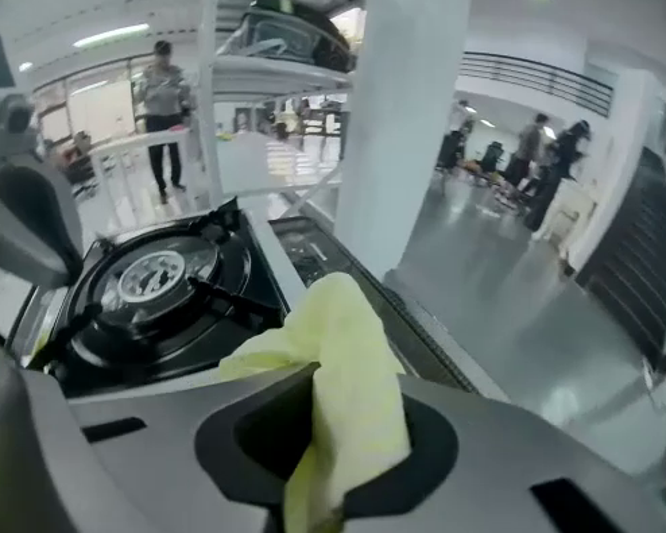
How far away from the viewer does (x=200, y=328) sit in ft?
0.409

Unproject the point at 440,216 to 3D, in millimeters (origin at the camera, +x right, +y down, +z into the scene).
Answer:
(1065, -497, 1852)

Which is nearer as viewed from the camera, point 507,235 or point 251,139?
point 251,139

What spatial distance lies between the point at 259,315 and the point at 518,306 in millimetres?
1551

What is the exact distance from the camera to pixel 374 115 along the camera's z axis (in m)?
0.518

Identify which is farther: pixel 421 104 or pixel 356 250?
pixel 356 250

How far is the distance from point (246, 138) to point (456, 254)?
6.427 ft

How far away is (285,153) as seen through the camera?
1142mm

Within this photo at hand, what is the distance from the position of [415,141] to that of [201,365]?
2.431ft

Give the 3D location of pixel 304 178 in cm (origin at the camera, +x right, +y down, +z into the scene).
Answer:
(-12.1, -36.6, 80.5)

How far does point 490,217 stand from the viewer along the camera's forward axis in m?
2.072

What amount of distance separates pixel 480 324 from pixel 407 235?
2.137 ft

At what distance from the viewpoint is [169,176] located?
1797 mm

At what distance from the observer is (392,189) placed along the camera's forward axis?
2.188ft

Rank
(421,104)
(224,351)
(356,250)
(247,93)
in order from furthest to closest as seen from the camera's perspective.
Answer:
(247,93), (356,250), (421,104), (224,351)

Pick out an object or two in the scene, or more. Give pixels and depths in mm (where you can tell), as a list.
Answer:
- yellow cloth (341, 373)
- pan-support prongs (210, 290): 142 mm

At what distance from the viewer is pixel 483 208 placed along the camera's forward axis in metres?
2.255

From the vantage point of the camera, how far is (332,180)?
777mm
